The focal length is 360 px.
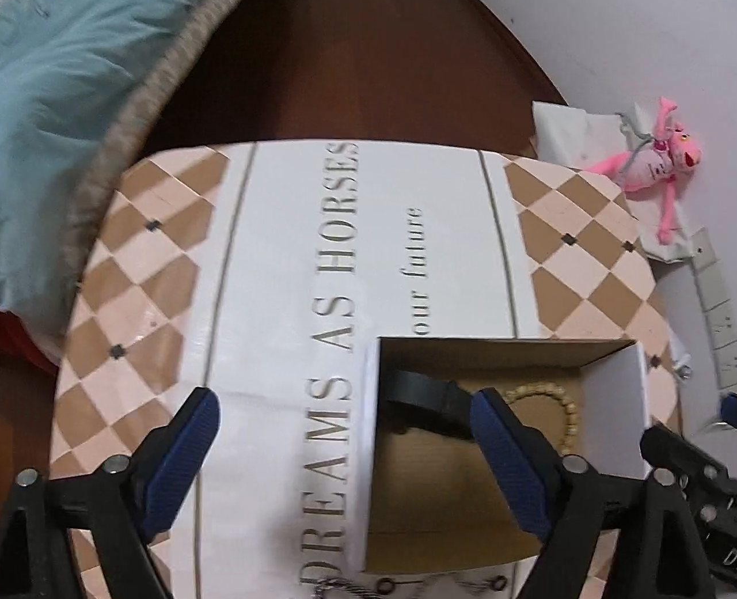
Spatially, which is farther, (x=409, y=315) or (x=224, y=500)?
(x=409, y=315)

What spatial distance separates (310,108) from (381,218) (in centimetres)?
90.1

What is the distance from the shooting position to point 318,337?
24.7 cm

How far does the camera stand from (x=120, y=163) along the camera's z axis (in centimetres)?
36.1

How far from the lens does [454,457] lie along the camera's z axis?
218 millimetres

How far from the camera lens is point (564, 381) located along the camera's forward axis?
0.782 feet

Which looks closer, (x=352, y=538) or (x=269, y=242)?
(x=352, y=538)

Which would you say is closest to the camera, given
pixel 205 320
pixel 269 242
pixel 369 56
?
pixel 205 320

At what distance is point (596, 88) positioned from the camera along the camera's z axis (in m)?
0.790

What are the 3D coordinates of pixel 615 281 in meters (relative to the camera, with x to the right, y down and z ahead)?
(0.239, -0.016, 0.280)

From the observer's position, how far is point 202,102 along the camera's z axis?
995 mm

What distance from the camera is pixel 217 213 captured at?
11.17 inches

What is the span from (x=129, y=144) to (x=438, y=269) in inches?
17.26

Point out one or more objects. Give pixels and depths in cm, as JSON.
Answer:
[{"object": "smooth printed counter cover", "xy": [283, 259], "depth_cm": 26.9}, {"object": "open brown cardboard box", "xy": [456, 501], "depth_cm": 20.7}]

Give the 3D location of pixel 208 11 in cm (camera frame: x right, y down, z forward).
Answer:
(-33.8, -63.8, 52.4)

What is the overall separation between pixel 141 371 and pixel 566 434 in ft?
1.069

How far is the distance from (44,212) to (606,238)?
0.556m

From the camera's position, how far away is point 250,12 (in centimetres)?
133.4
